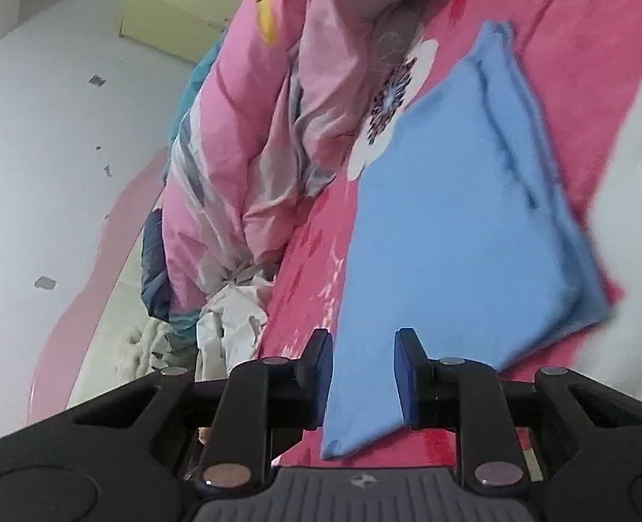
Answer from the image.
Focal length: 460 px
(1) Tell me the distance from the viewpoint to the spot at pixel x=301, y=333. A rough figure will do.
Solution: Approximately 596 mm
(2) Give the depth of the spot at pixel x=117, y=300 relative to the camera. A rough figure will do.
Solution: Approximately 1627 mm
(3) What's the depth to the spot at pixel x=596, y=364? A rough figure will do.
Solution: Approximately 152 mm
